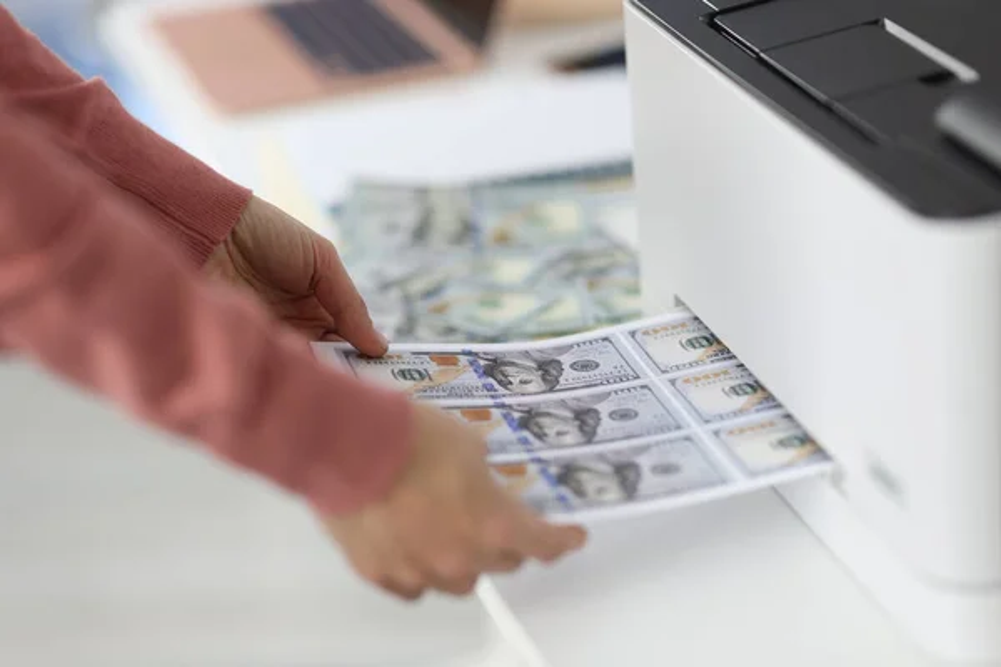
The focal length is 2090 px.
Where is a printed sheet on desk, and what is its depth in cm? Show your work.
Position in the image: (606, 416)
Edge pixels: (321, 356), (826, 456)
Span in pixels = sqrt((826 - 321)**2 + (456 - 356)**2) = 515 px
Physical span ~ 25.0 cm
Depth = focal length * physical span / span in pixels = 2090 * 25.0 / 515 = 101.5 cm
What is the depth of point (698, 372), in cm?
104.0
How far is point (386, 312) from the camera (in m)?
1.29
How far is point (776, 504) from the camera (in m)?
1.03
